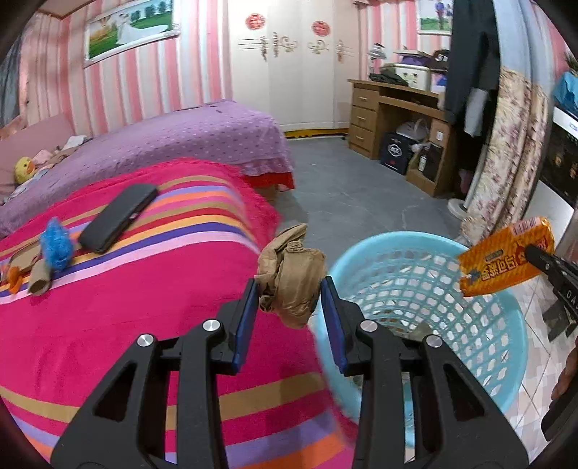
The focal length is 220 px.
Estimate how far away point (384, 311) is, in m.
0.321
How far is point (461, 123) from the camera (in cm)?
96.4
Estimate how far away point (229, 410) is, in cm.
10.5
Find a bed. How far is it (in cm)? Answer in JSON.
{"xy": [126, 307], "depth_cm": 16.1}
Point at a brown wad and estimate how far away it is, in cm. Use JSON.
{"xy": [293, 278], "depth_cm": 10.9}
